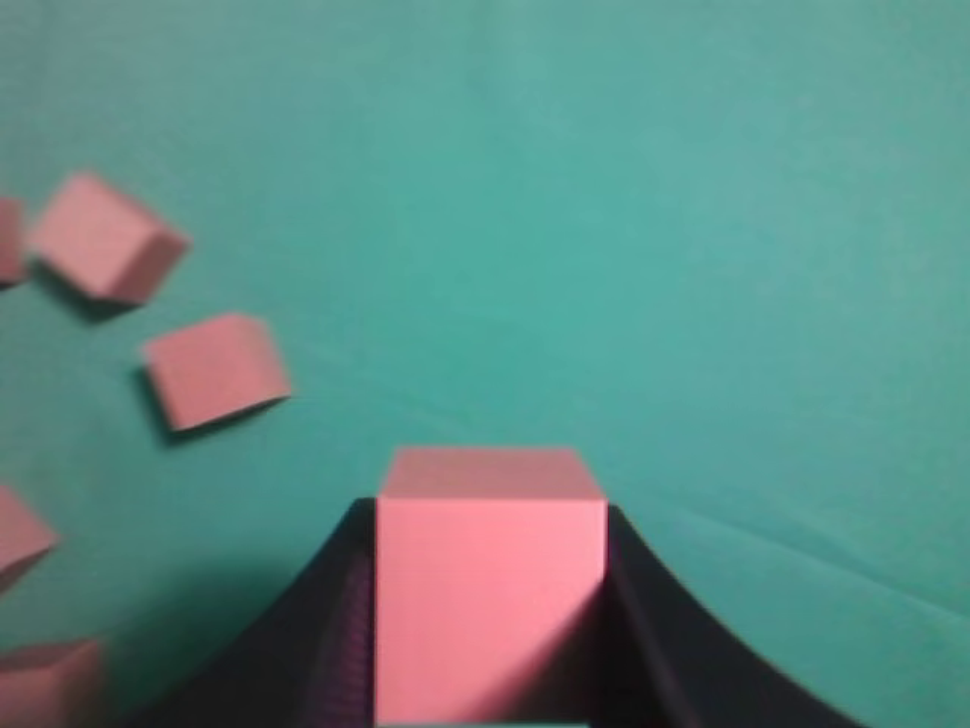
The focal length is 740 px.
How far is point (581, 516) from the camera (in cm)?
9.6
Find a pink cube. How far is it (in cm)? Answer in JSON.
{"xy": [490, 531], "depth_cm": 9.5}
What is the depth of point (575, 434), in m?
0.265
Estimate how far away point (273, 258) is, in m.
0.267
